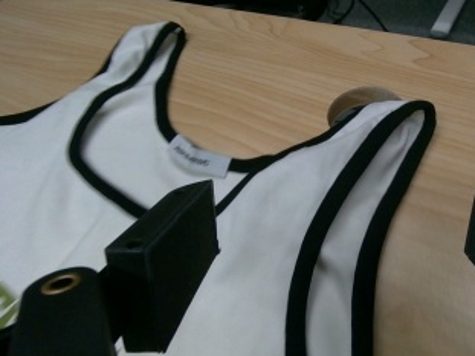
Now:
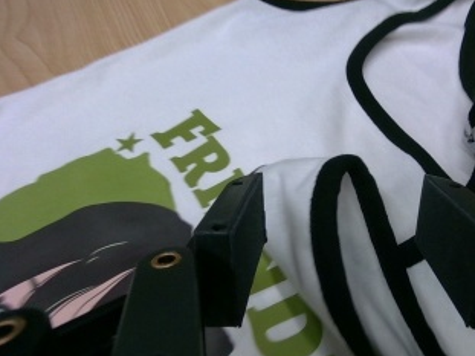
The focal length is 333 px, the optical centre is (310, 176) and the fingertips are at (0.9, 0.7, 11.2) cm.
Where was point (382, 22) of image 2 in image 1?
[91, 104]
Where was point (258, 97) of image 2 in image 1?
[0, 206]
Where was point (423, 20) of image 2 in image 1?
[130, 87]
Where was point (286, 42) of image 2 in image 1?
[18, 151]
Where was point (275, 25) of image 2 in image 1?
[7, 140]
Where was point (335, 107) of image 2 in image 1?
[59, 189]
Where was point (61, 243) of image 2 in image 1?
out of view
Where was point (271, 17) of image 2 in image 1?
[3, 136]
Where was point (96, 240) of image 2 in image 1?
out of view
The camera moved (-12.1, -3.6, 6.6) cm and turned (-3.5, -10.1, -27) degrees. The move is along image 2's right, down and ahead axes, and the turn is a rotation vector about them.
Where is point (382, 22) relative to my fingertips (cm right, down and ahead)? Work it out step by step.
In image 1: (91, 104)
Lens distortion: small
Without the rotation = (91, 104) rotated by (3.5, 10.1, 27) degrees = (217, 16)
Parallax in x = 217 - 382 = -165 px
Pixels from centre = 217 - 310 = -93 px
Depth = (focal length * move right - pixels from centre * move ahead) / parallax = (333 * (-12.1) - (-93) * 6.6) / (-165) = (-4029.3 - (-613.8)) / (-165) = -3415.5 / (-165) = 20.7 cm
Right of the camera = (x - centre x) * depth / focal length = (382 - 310) * 20.7 / 333 = 4.5 cm
Down from the camera = (y - centre y) * depth / focal length = (22 - 176) * 20.7 / 333 = -9.6 cm
Offset = (right, down, depth) - fingertips = (4.5, -9.6, 20.7) - (0.9, 0.7, 11.2) = (3.6, -10.3, 9.5) cm
Is that point where the fingertips would close? no
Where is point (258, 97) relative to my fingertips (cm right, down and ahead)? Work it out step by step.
In image 1: (0, 206)
Lens distortion: small
Without the rotation = (0, 206) rotated by (3.5, 10.1, 27) degrees = (113, 70)
Parallax in x = 113 - 258 = -145 px
Pixels from centre = 113 - 310 = -197 px
Depth = (focal length * move right - pixels from centre * move ahead) / parallax = (333 * (-12.1) - (-197) * 6.6) / (-145) = (-4029.3 - (-1300.2)) / (-145) = -2729.1 / (-145) = 18.8 cm
Right of the camera = (x - centre x) * depth / focal length = (258 - 310) * 18.8 / 333 = -2.9 cm
Down from the camera = (y - centre y) * depth / focal length = (97 - 176) * 18.8 / 333 = -4.5 cm
Offset = (right, down, depth) - fingertips = (-2.9, -4.5, 18.8) - (0.9, 0.7, 11.2) = (-3.8, -5.2, 7.6) cm
Is that point where the fingertips would close? no
